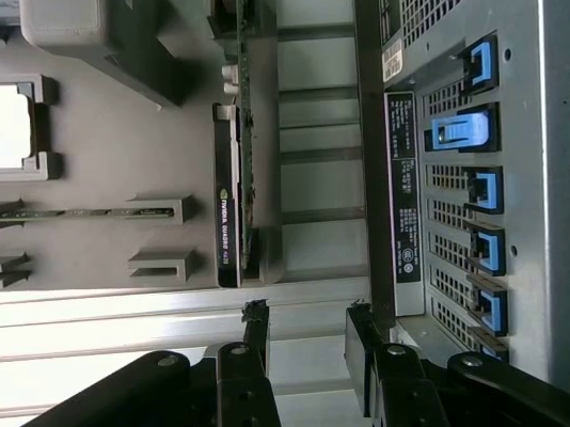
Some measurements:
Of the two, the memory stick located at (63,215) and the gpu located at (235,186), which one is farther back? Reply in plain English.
Between the memory stick located at (63,215) and the gpu located at (235,186), the object deeper in the scene is the memory stick.

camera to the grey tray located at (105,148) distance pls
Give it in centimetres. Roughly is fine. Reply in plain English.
Looking through the camera, the grey tray located at (105,148) is about 27 cm away.

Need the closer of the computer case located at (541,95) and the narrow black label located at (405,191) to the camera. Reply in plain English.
Between the narrow black label located at (405,191) and the computer case located at (541,95), the nearer to the camera turns out to be the computer case.

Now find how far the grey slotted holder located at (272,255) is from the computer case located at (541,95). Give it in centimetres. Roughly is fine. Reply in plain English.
The actual distance between the computer case located at (541,95) and the grey slotted holder located at (272,255) is close to 20 cm.

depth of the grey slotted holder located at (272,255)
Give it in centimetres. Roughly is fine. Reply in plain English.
The grey slotted holder located at (272,255) appears at a camera distance of 28 cm.

